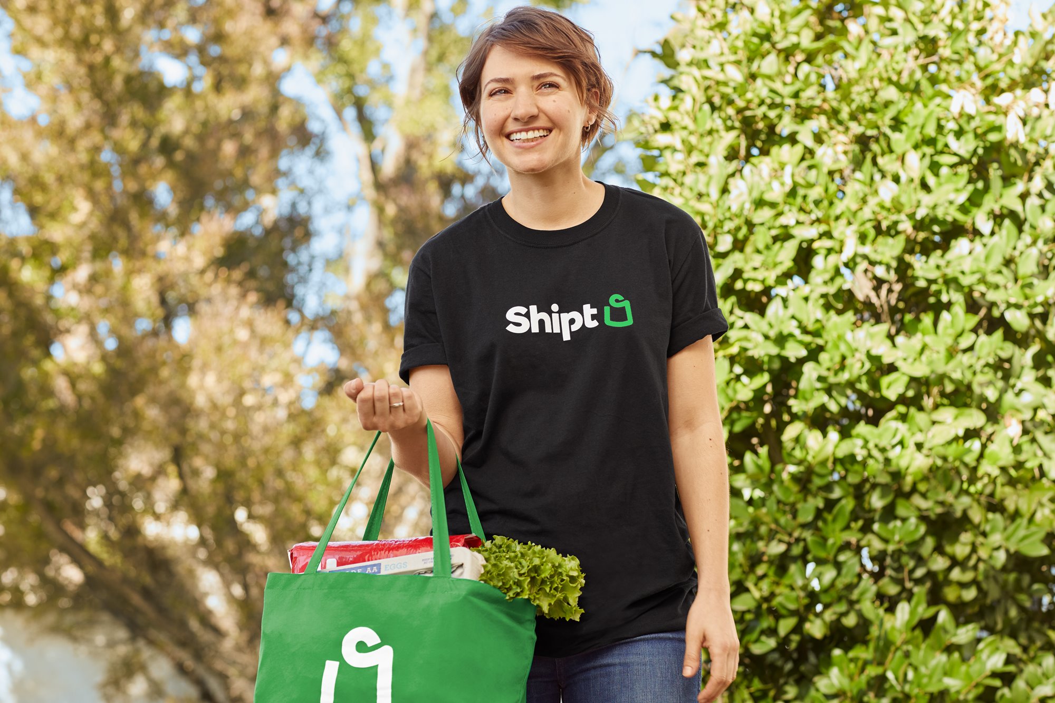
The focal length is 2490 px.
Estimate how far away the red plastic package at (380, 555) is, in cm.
324.5
